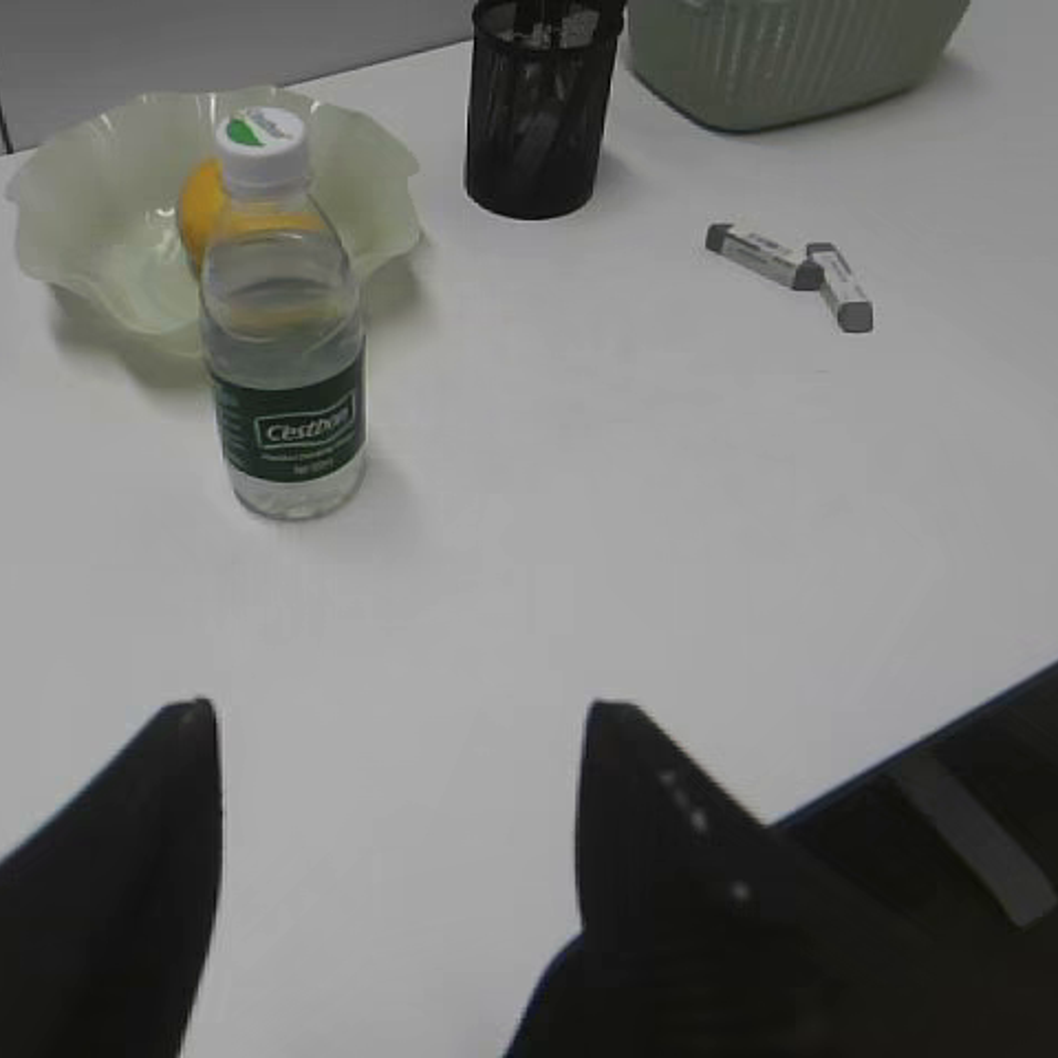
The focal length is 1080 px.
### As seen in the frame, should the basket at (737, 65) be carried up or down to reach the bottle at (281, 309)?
down

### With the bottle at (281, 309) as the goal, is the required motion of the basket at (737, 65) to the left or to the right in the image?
left

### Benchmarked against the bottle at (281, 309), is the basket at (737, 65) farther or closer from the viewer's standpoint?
farther

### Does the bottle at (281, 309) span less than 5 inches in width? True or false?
true

